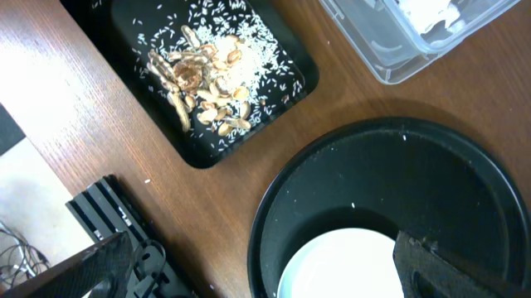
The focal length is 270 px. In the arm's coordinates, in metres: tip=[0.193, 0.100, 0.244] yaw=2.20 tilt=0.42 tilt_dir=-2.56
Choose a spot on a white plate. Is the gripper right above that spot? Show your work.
White plate: pixel (342, 266)
Going straight down, the gripper lands at: (261, 169)
Error right in the picture ≈ 0.109 m
Error up in the picture ≈ -0.129 m
Picture right, in the arm's axes = (cos(yaw), sin(yaw)) = (cos(2.20), sin(2.20)) = (-0.589, 0.808)
Picture up, in the arm's axes = (-sin(yaw), cos(yaw)) = (-0.808, -0.589)
Move = error right × picture right + error up × picture up = 0.109 × (-0.589, 0.808) + (-0.129) × (-0.808, -0.589) = (0.040, 0.164) m
New position = tip + move = (0.193, 0.100) + (0.040, 0.164) = (0.233, 0.264) m
Distance to move = √(0.040² + 0.164²) = 0.169 m
Lined up (within 0.02 m)? 0.169 ≥ 0.02, so no
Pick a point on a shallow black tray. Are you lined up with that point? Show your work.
Shallow black tray: pixel (105, 17)
Going straight down, the gripper lands at: (261, 169)
Error right in the picture ≈ -0.199 m
Error up in the picture ≈ 0.193 m
Picture right, in the arm's axes = (cos(yaw), sin(yaw)) = (cos(2.20), sin(2.20)) = (-0.589, 0.808)
Picture up, in the arm's axes = (-sin(yaw), cos(yaw)) = (-0.808, -0.589)
Move = error right × picture right + error up × picture up = -0.199 × (-0.589, 0.808) + 0.193 × (-0.808, -0.589) = (-0.039, -0.274) m
New position = tip + move = (0.193, 0.100) + (-0.039, -0.274) = (0.154, -0.174) m
Distance to move = √((-0.039)² + (-0.274)²) = 0.277 m
Lined up (within 0.02 m)? 0.277 ≥ 0.02, so no
